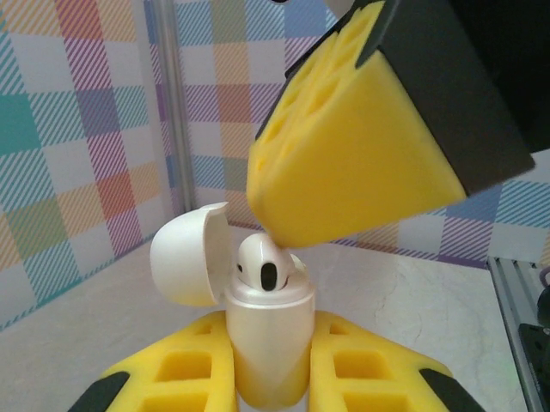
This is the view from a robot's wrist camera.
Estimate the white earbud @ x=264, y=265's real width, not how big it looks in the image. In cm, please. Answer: 1.3 cm.
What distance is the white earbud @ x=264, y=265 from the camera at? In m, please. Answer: 0.069 m.
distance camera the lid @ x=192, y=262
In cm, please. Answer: 6.7 cm.
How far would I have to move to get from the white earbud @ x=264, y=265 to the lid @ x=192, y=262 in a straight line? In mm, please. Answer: 15 mm.
